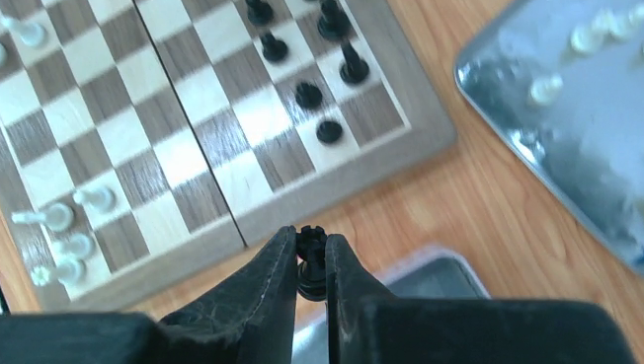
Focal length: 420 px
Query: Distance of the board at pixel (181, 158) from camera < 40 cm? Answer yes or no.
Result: Yes
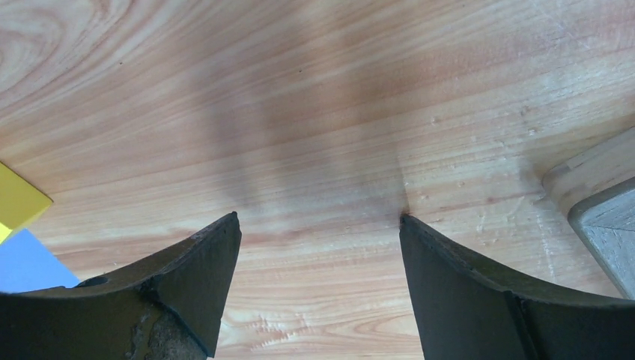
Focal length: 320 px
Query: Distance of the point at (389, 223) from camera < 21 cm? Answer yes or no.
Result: Yes
